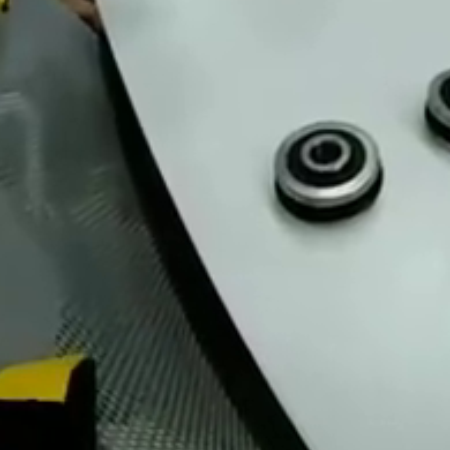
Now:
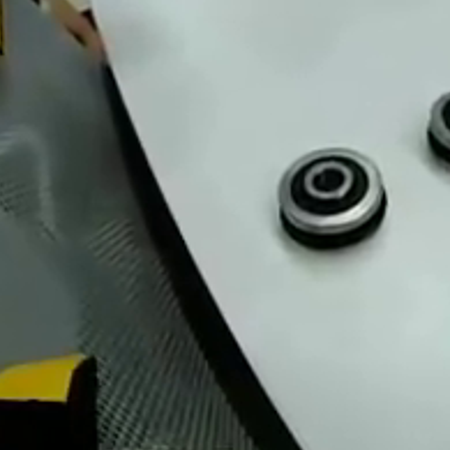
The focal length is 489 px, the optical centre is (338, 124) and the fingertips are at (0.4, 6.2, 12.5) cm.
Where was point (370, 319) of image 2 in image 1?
[364, 298]
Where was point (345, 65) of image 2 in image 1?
[342, 40]
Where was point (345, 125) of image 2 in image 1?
[340, 101]
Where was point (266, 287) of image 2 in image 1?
[260, 261]
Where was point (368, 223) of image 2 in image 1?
[363, 197]
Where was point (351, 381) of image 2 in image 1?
[345, 361]
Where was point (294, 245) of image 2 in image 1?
[288, 217]
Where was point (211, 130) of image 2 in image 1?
[206, 100]
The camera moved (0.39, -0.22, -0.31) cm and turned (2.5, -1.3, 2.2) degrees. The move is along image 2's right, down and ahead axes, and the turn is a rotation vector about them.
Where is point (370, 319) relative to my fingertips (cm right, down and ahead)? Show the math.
In image 1: (364, 298)
Lens distortion: large, but it has little effect on this depth
With the camera's turn undone = (364, 298) rotated by (-2.5, 1.3, -2.2) degrees = (383, 321)
Parallax in x = 383 - 370 = 13 px
Pixels from centre = 383 - 338 = 45 px
Depth = (focal length · move right - pixels from centre · move ahead) / parallax = (489 · 0.39 - 45 · (-0.31)) / 13 = (190.71 - (-13.95)) / 13 = 204.66 / 13 = 15.7 cm
Right of the camera ≈ 1.1 cm
Down from the camera ≈ 6.7 cm
Offset = (right, down, depth) - fingertips = (1.1, 6.7, 15.7) - (0.4, 6.2, 12.5) = (0.7, 0.5, 3.2) cm
Between the fingers? no
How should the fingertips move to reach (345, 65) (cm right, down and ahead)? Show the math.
In image 1: (342, 40)
Lens distortion: small
With the camera's turn undone = (342, 40) rotated by (-2.5, 1.3, -2.2) degrees = (350, 61)
Parallax in x = 350 - 345 = 5 px, too small to triangulate
Estimated depth ≈ 28.0 cm
Right of the camera = (x - centre x) · depth / focal length = (345 - 338) · 28.0 / 489 = 0.4 cm
Down from the camera = (y - centre y) · depth / focal length = (65 - 124) · 28.0 / 489 = -3.4 cm
Offset = (right, down, depth) - fingertips = (0.4, -3.4, 28.0) - (0.4, 6.2, 12.5) = (0.0, -9.6, 15.5) cm
Between the fingers? no
